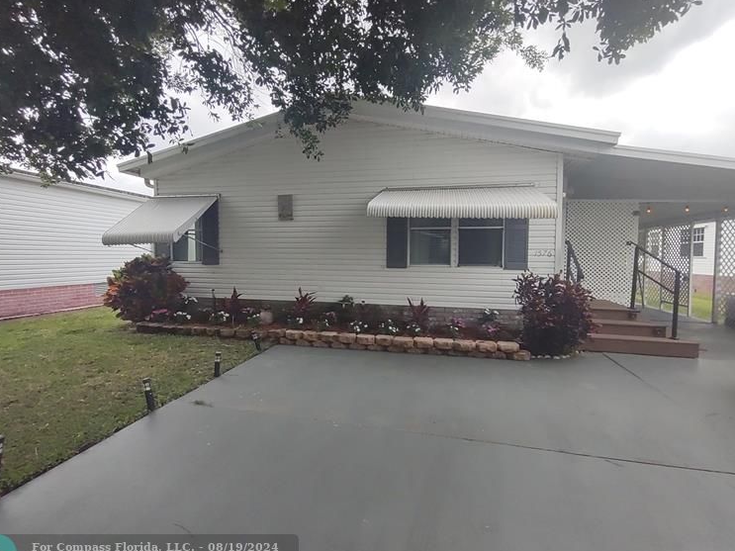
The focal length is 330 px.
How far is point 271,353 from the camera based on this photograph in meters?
6.13

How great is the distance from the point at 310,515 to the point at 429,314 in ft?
16.9

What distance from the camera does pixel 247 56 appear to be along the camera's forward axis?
433 cm

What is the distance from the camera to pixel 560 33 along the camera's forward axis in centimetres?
338

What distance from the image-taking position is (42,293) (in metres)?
9.95

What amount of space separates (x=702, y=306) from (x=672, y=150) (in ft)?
31.1

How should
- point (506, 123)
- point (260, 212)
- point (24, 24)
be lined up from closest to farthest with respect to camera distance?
point (24, 24), point (506, 123), point (260, 212)

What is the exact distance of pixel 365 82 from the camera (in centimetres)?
413

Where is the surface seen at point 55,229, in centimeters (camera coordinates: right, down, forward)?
(-944, -137, 1031)

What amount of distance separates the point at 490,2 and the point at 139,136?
416 centimetres

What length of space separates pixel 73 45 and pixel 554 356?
7.61 m

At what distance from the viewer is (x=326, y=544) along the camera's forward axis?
205 centimetres

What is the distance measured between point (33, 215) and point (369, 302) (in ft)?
33.0

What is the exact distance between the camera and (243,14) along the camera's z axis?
3.69 metres

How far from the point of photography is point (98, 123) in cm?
371

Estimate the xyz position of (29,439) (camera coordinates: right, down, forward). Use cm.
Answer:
(-324, 158, 325)

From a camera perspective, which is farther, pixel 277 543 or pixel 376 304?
pixel 376 304

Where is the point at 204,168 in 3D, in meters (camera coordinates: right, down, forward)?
(-4.02, -2.63, 8.34)

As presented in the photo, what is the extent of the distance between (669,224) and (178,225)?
14.8 meters

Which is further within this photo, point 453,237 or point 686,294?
point 686,294

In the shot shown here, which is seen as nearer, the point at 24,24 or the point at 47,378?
the point at 24,24

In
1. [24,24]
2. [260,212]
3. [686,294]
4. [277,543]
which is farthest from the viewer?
[686,294]

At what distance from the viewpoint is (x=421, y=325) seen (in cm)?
675
